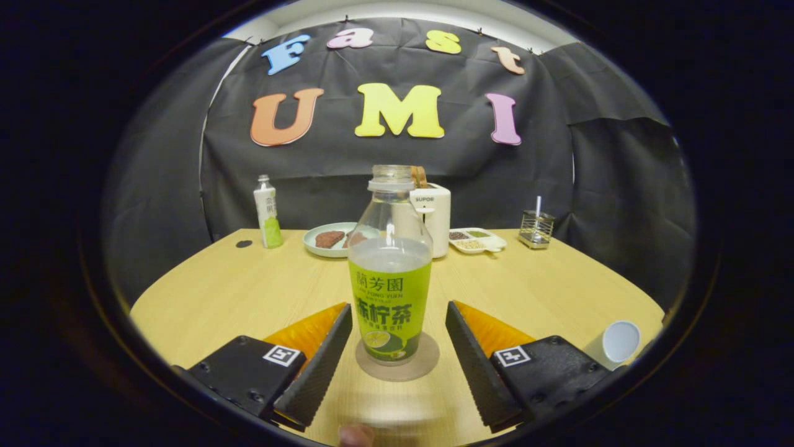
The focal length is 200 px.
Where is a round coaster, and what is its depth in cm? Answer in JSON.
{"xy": [401, 373], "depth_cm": 14.9}
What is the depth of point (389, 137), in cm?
63.7
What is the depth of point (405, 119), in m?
0.627
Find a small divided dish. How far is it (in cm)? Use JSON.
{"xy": [472, 241], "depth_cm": 50.4}
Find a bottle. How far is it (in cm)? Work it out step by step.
Position in the image: (389, 246)
Opposite edges: (348, 263), (430, 267)
Apparent span = sqrt((430 - 348)^2 + (267 - 263)^2) = 82 px
Real span: about 5.5 cm
Depth = focal length * real span / apparent span = 200 * 5.5 / 82 = 13.4 cm
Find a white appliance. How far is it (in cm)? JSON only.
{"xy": [431, 199], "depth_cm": 37.8}
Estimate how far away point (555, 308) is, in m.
0.223
